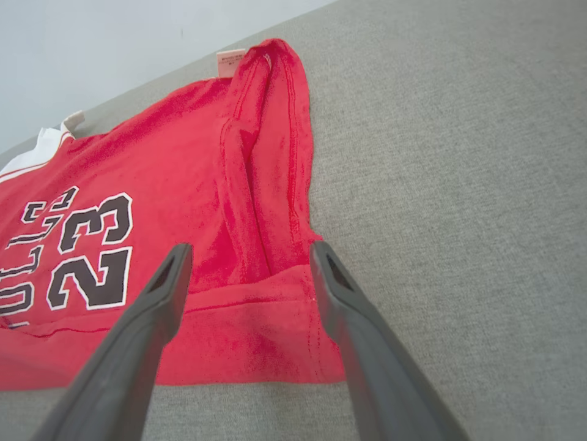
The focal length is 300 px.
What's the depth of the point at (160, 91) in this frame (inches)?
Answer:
about 14.7 inches
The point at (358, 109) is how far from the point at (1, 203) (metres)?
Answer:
about 0.379 metres
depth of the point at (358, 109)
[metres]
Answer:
about 0.232 metres
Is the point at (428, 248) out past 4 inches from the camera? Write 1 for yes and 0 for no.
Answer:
1
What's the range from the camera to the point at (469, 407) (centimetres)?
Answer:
about 12.5 centimetres
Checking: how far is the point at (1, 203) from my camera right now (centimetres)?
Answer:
about 29.3 centimetres
